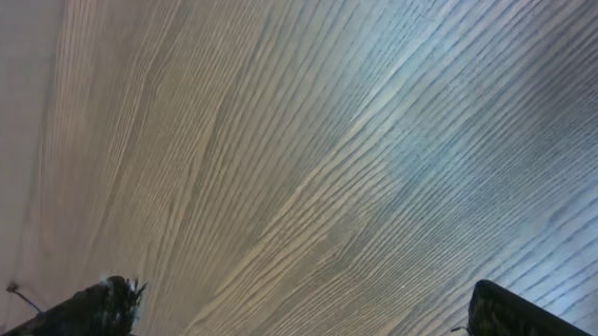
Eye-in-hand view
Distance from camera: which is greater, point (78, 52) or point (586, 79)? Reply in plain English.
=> I think point (78, 52).
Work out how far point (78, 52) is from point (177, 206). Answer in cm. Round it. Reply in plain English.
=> About 24 cm apart.
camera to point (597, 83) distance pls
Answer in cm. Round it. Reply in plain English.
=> Roughly 22 cm from the viewpoint.
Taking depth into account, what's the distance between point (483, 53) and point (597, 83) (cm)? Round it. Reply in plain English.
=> About 7 cm.
